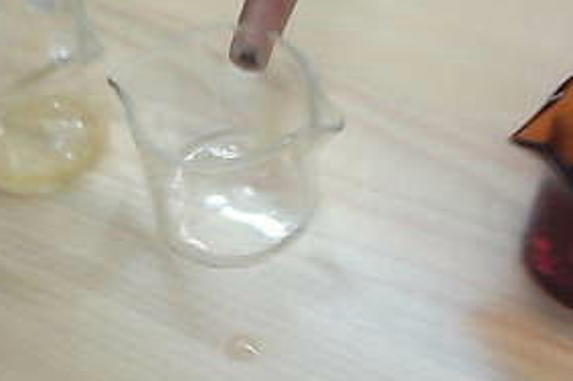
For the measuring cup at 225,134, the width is 7.5 cm.
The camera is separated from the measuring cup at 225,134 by 34.8 cm.
